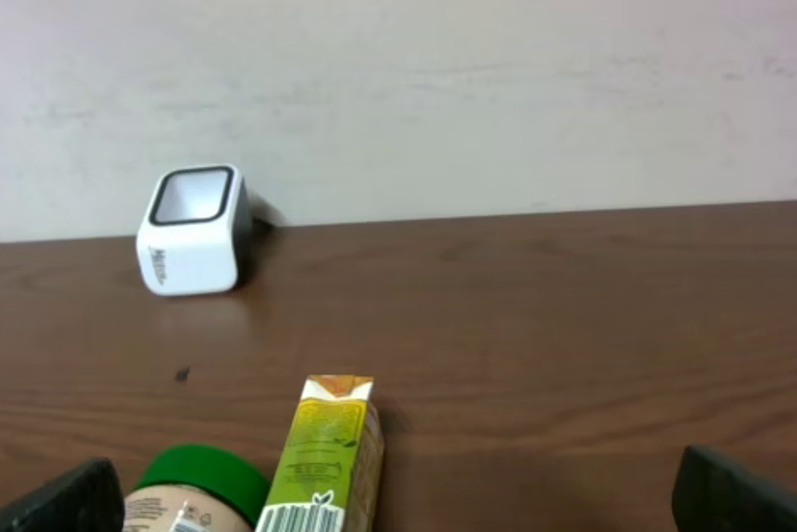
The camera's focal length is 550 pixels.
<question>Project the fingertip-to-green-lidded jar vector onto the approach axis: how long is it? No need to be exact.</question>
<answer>around 0.10 metres</answer>
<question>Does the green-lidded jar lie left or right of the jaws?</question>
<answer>left</answer>
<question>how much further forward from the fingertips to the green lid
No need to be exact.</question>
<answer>around 0.11 metres</answer>
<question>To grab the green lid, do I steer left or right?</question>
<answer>left</answer>
